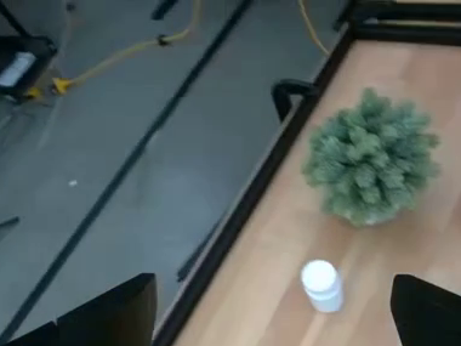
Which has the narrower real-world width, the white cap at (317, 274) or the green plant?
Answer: white cap
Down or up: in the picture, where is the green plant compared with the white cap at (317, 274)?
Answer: up
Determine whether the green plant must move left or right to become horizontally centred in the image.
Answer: left
